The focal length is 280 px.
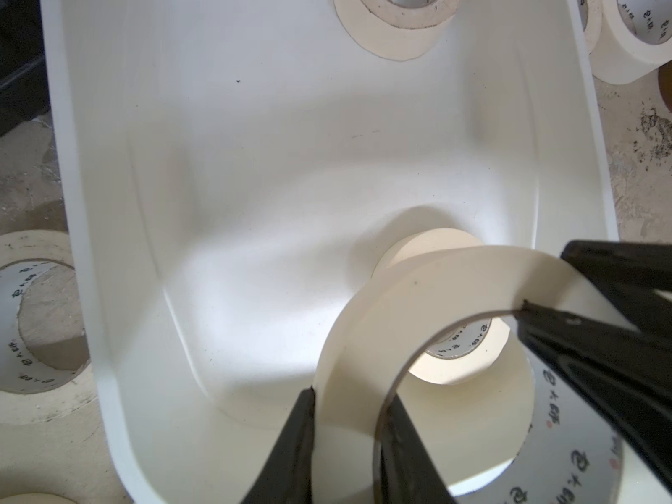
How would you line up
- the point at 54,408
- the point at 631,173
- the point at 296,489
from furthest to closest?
1. the point at 631,173
2. the point at 54,408
3. the point at 296,489

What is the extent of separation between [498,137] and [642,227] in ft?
0.686

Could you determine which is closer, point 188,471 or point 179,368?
point 188,471

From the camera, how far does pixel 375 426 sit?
0.249 feet

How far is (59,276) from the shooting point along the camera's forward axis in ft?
0.747

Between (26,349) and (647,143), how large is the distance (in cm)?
62.5

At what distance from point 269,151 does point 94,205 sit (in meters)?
0.131

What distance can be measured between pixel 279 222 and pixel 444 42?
0.769 ft

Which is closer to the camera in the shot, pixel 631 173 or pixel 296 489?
pixel 296 489

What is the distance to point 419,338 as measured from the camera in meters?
0.077

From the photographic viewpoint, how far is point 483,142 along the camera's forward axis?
0.270 meters

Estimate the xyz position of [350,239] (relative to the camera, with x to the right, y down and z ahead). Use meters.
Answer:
(0.013, -0.011, 0.253)

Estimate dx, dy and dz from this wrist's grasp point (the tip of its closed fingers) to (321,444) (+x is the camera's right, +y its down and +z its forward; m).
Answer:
(-0.009, -0.001, -0.020)

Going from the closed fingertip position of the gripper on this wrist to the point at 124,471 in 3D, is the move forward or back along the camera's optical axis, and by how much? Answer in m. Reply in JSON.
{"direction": "forward", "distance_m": 0.049}

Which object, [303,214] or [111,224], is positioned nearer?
[111,224]

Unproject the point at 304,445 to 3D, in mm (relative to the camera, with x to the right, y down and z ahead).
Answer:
(-8, 46, 73)

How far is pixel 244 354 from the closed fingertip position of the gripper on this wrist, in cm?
16.5

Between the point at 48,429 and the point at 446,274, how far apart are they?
0.306m

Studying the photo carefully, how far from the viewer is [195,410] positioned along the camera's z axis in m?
0.201

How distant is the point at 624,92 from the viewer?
306 millimetres

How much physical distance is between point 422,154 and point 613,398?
0.231 metres

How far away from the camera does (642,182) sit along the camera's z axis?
30.3cm

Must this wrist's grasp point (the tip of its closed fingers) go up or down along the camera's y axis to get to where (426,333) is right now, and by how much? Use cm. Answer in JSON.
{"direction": "up", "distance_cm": 2.8}

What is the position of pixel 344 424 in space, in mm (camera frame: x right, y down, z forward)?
(2, 43, 76)

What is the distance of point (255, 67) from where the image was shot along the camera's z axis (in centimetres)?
25.0

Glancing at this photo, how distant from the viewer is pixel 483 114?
27.0 centimetres

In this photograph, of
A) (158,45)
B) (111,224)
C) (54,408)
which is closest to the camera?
(111,224)
